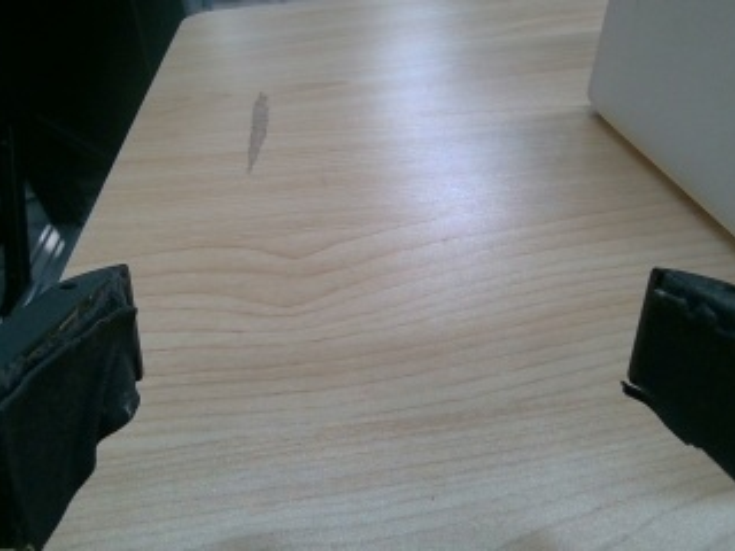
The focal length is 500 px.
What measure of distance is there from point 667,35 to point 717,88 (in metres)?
0.04

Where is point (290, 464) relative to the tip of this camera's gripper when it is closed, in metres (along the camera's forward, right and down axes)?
(0.015, -0.022, 0.042)

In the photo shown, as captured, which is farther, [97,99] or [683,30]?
[97,99]

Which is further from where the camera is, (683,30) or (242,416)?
(683,30)

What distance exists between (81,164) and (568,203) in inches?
53.22

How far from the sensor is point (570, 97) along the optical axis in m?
0.29

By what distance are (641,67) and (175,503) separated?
0.24 meters

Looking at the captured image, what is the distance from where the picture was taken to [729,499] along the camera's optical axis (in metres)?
0.12

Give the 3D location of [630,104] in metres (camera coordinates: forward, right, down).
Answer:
(0.235, 0.120, -0.078)

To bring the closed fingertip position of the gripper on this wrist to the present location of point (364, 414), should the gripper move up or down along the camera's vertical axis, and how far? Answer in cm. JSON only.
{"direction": "down", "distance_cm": 3.1}

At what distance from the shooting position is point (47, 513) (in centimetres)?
6.2

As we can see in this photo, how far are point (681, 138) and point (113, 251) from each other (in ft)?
0.77

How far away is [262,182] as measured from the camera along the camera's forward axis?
231 mm

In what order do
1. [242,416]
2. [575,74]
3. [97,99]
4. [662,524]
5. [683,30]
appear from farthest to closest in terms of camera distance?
[97,99]
[575,74]
[683,30]
[242,416]
[662,524]

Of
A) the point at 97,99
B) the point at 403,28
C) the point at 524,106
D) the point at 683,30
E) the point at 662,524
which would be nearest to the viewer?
the point at 662,524

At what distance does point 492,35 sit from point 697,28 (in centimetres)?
19.4

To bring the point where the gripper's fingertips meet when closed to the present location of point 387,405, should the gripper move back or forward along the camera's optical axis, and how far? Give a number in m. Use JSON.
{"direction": "forward", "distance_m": 0.028}

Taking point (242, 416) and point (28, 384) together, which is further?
point (242, 416)

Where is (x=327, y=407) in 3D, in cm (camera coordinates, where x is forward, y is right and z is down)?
(14.2, -1.2, 3.8)

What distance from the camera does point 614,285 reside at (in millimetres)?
176

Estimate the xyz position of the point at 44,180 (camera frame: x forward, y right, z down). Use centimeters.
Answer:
(120.1, -81.6, -24.1)

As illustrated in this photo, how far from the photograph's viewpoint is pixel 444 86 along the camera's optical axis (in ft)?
1.00

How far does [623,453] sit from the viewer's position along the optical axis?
13.1cm

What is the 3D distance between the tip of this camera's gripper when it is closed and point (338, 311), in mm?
56

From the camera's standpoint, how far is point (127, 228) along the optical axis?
0.21m

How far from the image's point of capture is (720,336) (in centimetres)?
7.5

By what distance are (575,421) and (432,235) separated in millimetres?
88
